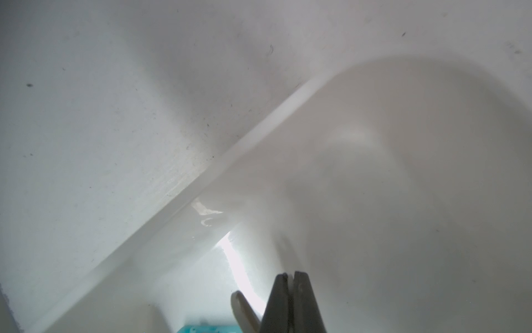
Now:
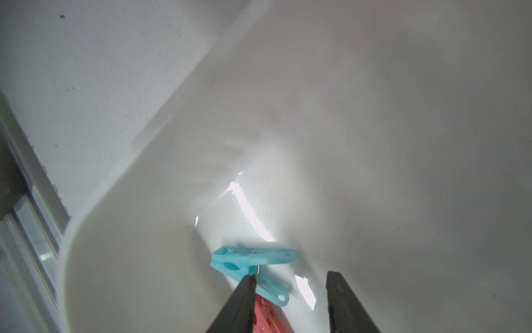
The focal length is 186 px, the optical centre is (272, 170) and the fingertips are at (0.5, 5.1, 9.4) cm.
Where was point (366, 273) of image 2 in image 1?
out of view
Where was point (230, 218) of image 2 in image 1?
[196, 294]
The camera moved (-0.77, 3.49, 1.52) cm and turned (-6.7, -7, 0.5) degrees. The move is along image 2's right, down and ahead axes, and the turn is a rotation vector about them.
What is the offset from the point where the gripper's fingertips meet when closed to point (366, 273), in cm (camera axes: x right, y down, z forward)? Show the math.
Same point in image 1: out of view, so can't triangulate
Depth ≈ 11.6 cm
Right of the camera ≈ 5.8 cm
Down from the camera ≈ 5.9 cm
From the fingertips = (right, down, depth) − fingertips = (5.8, 5.9, 11.6) − (0.5, 5.1, 9.4) = (5.3, 0.8, 2.2) cm
Would closing now pinch that exact spot? no
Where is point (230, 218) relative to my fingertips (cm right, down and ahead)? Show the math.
Same point in image 1: (196, 294)
Lens distortion: small, but non-square pixels can throw off triangulation
Depth ≈ 13.2 cm
Right of the camera ≈ -2.9 cm
Down from the camera ≈ 3.2 cm
From the fingertips = (right, down, depth) − fingertips = (-2.9, 3.2, 13.2) − (0.5, 5.1, 9.4) = (-3.4, -1.9, 3.8) cm
Would closing now pinch that exact spot? no
